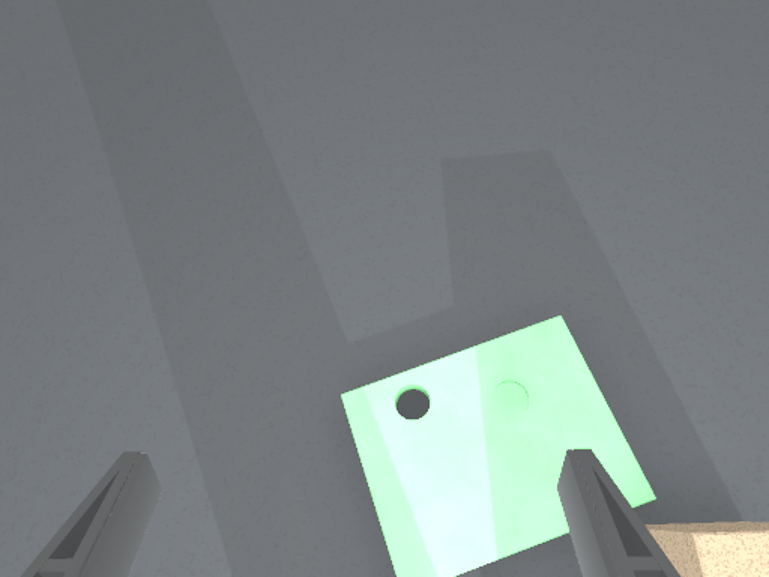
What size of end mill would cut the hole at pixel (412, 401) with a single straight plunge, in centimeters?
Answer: 2.1
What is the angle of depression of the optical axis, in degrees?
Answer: 66
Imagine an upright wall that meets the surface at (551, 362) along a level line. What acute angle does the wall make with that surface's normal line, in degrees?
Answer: 0
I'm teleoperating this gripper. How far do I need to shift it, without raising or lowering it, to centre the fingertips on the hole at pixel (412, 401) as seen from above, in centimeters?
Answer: 4.9
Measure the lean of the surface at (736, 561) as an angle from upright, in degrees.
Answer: 90
